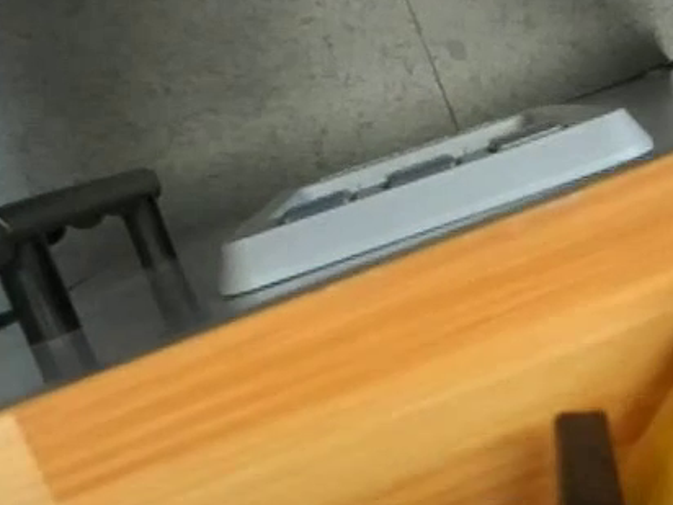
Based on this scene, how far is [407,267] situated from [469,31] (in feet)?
1.967

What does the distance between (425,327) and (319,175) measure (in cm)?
59.5

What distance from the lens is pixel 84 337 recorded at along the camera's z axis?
35.0cm

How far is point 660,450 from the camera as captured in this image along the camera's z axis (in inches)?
6.47

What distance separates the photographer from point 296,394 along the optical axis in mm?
185

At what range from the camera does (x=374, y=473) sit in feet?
0.608

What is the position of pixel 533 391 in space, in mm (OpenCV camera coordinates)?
(30, 21, 182)

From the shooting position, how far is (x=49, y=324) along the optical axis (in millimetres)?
358

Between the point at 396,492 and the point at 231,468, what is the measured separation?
2.5cm

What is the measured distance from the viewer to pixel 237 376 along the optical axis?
0.606 ft

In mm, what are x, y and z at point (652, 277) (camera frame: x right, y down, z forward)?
(48, 3, 179)

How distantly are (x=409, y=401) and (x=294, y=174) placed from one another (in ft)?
1.955

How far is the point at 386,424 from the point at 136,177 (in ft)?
1.164

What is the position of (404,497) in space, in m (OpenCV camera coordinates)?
(0.010, 0.038, 0.185)

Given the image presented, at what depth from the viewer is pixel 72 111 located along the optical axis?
0.774 meters

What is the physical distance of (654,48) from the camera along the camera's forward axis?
757 mm

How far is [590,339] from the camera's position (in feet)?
0.593
